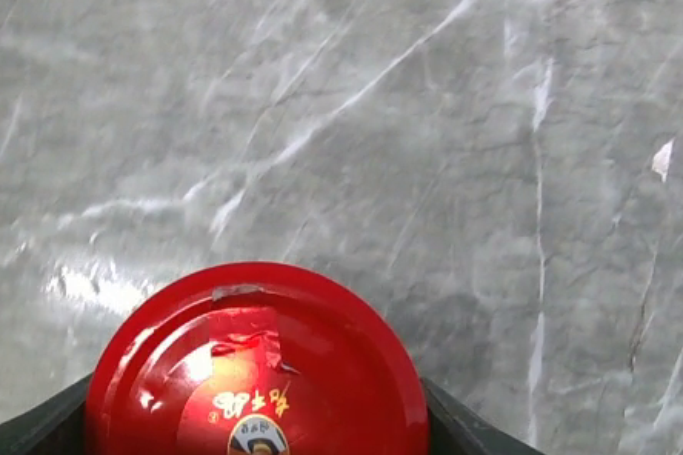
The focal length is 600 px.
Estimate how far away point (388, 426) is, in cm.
11.0
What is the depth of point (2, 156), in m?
0.25
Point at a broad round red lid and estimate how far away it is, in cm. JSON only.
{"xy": [259, 418], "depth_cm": 10.8}
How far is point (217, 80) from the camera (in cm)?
25.0
